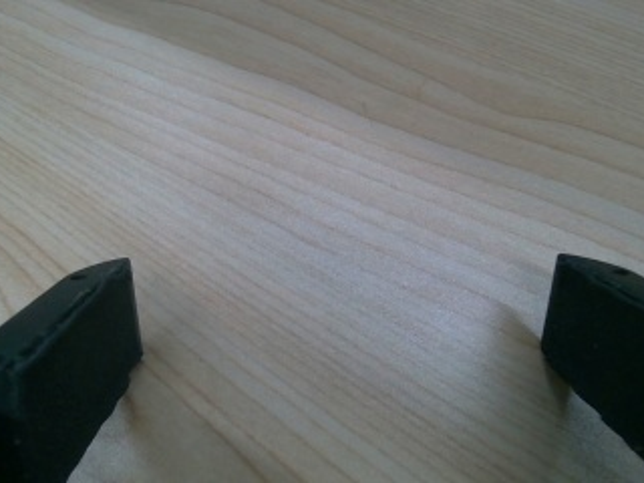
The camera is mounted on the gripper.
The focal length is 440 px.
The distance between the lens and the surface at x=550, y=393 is 3.9 inches.
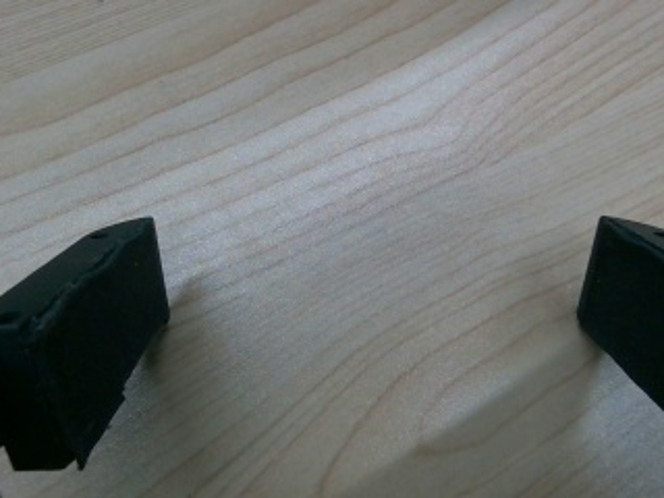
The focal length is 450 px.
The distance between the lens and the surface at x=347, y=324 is 3.8 inches.
